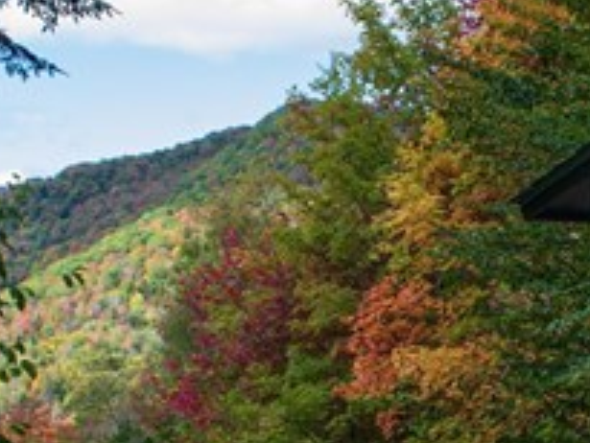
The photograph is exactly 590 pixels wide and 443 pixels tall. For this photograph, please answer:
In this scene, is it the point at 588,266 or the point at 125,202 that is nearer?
the point at 588,266

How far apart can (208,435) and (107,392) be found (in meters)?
6.72

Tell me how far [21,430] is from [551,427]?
832cm

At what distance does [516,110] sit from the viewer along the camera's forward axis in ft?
32.8

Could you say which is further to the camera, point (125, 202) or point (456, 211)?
point (125, 202)

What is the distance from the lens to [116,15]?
477cm

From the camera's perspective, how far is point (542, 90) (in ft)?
33.5

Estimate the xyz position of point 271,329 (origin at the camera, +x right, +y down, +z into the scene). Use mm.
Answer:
(-325, 1691, 17026)

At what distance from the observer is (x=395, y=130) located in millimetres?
16584

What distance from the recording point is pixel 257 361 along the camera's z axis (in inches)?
675

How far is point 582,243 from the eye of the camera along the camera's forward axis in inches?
395

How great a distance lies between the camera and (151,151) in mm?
35086

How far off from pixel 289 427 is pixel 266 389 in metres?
1.18

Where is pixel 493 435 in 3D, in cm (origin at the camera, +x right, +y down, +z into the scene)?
(225, 243, 1202)

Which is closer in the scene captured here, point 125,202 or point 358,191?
point 358,191

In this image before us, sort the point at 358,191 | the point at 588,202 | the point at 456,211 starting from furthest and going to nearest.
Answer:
the point at 358,191 → the point at 456,211 → the point at 588,202

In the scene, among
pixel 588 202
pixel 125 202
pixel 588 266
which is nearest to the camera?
pixel 588 202

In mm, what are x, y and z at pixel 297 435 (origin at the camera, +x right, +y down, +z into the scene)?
(62, 3026, 15278)

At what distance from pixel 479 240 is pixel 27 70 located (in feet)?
20.9

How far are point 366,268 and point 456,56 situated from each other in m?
4.62

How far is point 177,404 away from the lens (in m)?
18.1

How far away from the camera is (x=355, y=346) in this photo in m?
14.2

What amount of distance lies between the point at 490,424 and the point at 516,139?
3.65 metres
